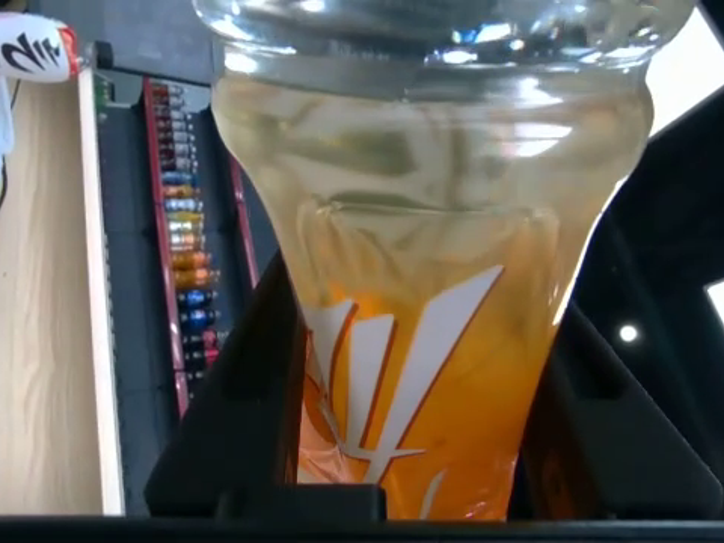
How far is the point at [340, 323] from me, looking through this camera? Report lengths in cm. 8 cm.
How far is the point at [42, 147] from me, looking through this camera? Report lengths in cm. 79 cm.
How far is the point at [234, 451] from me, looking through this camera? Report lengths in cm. 7 cm.
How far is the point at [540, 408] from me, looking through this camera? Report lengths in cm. 9 cm.
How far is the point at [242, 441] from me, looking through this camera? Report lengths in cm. 7 cm.
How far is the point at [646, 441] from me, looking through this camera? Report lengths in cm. 7 cm.
